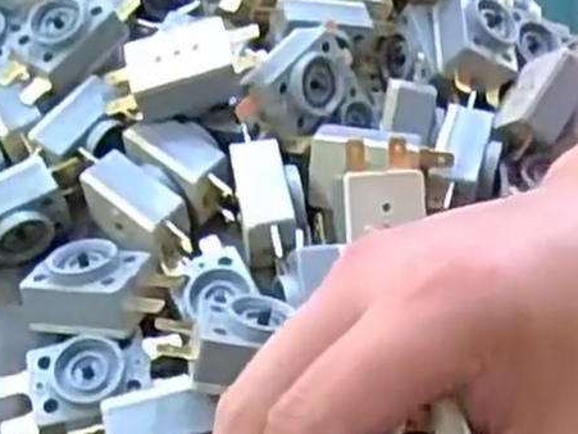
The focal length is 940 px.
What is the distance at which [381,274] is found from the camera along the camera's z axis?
0.209m

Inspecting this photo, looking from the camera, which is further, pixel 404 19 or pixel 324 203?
pixel 404 19

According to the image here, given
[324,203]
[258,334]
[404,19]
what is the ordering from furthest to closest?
[404,19] → [324,203] → [258,334]

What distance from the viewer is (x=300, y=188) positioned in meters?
0.331

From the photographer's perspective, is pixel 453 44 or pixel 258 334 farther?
pixel 453 44

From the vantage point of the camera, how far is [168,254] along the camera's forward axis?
1.070ft

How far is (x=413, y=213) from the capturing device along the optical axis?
1.026 feet

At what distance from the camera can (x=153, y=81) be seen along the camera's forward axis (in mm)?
329

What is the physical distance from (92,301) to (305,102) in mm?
107

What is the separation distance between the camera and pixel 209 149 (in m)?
0.330

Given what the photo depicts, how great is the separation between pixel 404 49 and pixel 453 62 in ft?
0.101

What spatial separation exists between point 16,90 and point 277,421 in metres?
0.210

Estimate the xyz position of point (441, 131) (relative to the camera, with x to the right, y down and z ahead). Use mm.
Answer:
(56, -31, 347)

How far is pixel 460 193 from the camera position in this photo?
33.5 centimetres

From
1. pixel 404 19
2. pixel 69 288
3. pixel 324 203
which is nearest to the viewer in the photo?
pixel 69 288

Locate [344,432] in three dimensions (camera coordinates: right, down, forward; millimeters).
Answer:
(10, 41, 184)

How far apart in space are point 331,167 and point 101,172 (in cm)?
8.1

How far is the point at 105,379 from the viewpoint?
0.954 ft

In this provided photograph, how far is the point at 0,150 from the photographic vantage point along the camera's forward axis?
0.343 m

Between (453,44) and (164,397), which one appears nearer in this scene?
(164,397)

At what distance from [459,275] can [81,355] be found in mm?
142

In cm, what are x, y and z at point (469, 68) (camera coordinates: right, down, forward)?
(7.0, -5.8, 36.8)
